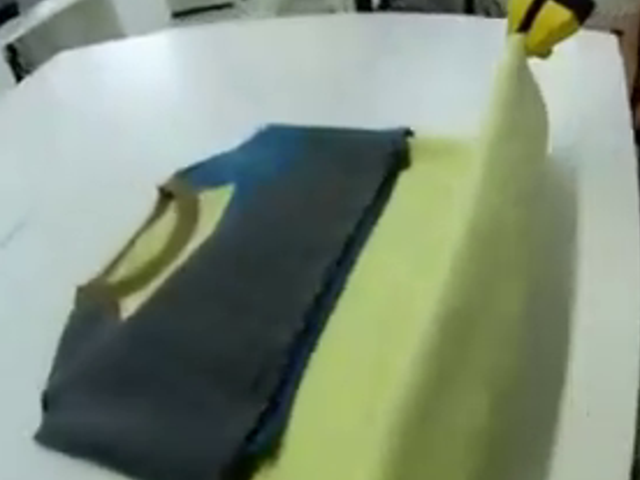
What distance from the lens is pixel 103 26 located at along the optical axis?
2675 millimetres

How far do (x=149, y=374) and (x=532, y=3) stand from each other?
34.7cm

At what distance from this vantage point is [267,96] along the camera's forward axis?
0.538 meters

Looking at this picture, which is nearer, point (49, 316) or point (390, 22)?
point (49, 316)

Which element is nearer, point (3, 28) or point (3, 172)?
point (3, 172)

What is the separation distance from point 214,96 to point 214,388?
0.412m

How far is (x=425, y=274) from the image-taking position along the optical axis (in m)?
0.297

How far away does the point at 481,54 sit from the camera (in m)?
0.530

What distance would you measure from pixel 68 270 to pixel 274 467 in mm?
268

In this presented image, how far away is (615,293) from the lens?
10.19 inches

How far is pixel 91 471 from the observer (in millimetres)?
240

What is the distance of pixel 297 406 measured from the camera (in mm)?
248

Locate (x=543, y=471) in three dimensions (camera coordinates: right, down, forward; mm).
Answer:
(104, 107, 195)

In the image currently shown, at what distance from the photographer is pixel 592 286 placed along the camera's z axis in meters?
0.266

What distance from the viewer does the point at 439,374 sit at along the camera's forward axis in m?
0.135

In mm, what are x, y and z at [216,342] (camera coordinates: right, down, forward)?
(-61, 59, 282)

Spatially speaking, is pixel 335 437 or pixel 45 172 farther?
pixel 45 172

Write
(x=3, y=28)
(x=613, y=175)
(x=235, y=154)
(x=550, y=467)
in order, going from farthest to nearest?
1. (x=3, y=28)
2. (x=235, y=154)
3. (x=613, y=175)
4. (x=550, y=467)

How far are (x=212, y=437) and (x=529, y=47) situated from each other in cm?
31.2

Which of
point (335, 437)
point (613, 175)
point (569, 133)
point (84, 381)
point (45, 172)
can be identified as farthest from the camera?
point (45, 172)

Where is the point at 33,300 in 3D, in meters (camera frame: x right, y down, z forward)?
(-0.246, 0.043, 0.369)

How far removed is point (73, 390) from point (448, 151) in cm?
32.9

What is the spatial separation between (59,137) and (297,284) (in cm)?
50.7
